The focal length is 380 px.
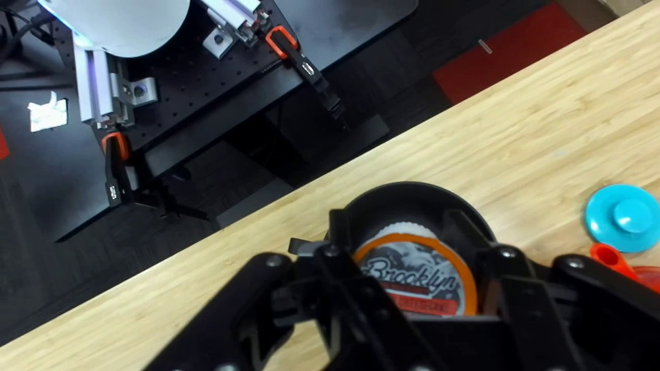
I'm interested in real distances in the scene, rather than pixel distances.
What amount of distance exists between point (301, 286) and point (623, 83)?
14.94 inches

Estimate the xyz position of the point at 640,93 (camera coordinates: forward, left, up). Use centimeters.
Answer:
(34.1, -27.9, 8.5)

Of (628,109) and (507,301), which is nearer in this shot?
(507,301)

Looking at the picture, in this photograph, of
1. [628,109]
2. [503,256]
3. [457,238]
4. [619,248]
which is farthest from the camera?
[628,109]

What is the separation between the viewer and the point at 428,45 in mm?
1299

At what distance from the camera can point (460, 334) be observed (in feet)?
0.30

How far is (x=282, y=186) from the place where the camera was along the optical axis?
1.30 meters

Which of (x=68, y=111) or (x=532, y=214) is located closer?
(x=532, y=214)

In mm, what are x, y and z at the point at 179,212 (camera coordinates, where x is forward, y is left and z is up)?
(619, 247, -41)

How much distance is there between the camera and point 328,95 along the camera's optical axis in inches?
20.79

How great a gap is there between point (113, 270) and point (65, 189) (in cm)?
101.0

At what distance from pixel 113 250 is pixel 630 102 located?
154.5 cm

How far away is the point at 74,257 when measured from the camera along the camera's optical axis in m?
1.43

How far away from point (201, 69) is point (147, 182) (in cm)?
17.1

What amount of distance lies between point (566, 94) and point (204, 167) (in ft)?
4.00

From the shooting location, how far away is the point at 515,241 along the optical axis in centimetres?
33.8

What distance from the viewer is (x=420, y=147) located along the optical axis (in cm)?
36.9

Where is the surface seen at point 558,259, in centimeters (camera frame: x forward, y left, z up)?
(12.1, -7.3, -2.3)

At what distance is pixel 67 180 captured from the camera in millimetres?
532

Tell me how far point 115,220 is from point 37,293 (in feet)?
1.36

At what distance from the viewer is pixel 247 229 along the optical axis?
385mm

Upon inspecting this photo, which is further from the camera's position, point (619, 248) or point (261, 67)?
point (261, 67)

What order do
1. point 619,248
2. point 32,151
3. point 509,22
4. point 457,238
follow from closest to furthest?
point 457,238 → point 619,248 → point 32,151 → point 509,22
